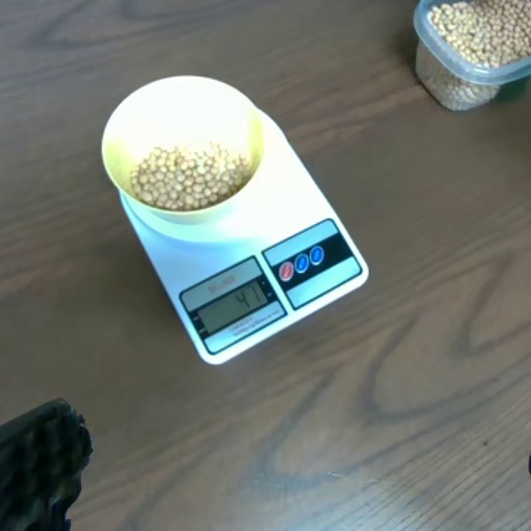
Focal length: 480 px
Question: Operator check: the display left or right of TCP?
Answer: left

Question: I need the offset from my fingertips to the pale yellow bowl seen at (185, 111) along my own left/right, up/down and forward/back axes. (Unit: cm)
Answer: 10.4 centimetres to the left; 1.5 centimetres up; 32.9 centimetres forward

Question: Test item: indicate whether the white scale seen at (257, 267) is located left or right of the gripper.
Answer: left

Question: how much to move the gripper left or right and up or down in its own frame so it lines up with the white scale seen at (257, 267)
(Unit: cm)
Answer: 4.6 centimetres to the left; 9.6 centimetres down

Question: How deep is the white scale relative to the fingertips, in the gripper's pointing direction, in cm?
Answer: about 27.1 centimetres

